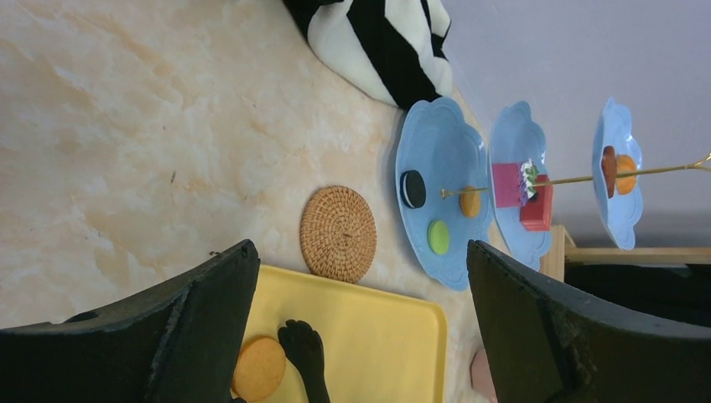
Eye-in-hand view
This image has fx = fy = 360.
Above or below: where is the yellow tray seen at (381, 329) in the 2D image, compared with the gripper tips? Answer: below
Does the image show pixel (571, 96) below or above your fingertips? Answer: above
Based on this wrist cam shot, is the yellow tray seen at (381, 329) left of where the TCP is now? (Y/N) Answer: N
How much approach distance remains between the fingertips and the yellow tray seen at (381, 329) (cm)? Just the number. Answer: 5.9
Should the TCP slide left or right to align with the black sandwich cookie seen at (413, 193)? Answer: right
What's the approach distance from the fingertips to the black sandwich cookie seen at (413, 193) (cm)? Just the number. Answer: 20.6
